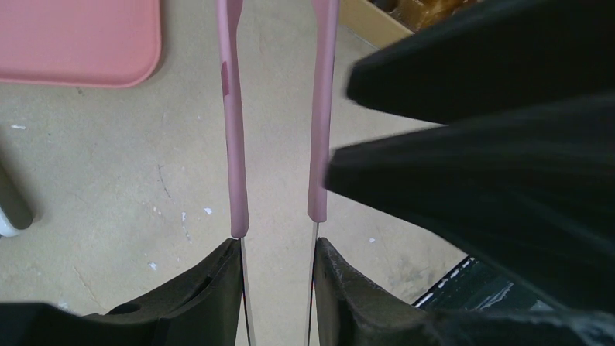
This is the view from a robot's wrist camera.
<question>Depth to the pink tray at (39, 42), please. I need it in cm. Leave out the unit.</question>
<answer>24.0</answer>
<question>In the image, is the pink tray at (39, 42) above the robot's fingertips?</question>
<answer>yes</answer>
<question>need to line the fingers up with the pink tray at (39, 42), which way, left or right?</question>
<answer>left</answer>
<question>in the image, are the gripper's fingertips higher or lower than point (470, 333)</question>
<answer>higher</answer>
